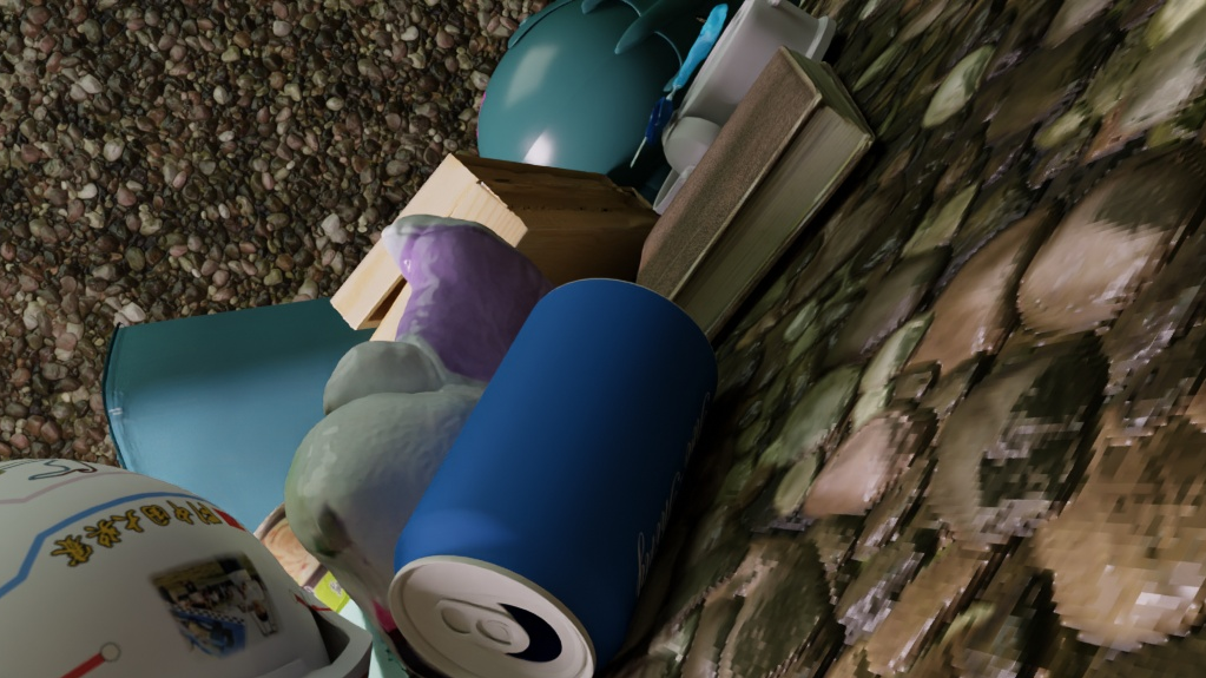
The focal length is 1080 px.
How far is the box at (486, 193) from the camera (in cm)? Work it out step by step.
Edges: (331, 298), (656, 216)
Physical size ≈ 22.4 cm
Apparent size = sqrt((656 - 331)^2 + (298 - 216)^2) = 335 px
Depth = focal length * physical size / apparent size = 1080 * 22.4 / 335 = 72.2 cm
